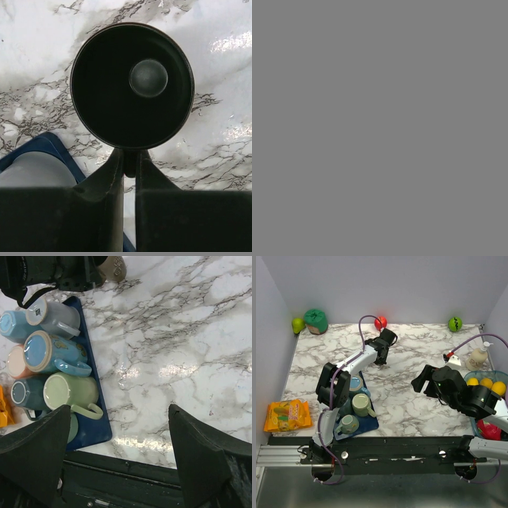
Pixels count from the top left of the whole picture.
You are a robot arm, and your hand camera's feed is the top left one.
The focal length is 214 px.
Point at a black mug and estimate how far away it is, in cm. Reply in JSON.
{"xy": [132, 86], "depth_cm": 17.0}
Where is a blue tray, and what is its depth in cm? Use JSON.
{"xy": [45, 147], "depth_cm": 22.9}
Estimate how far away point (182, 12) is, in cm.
17.4
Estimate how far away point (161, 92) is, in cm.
17.0
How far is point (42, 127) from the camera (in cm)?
22.6
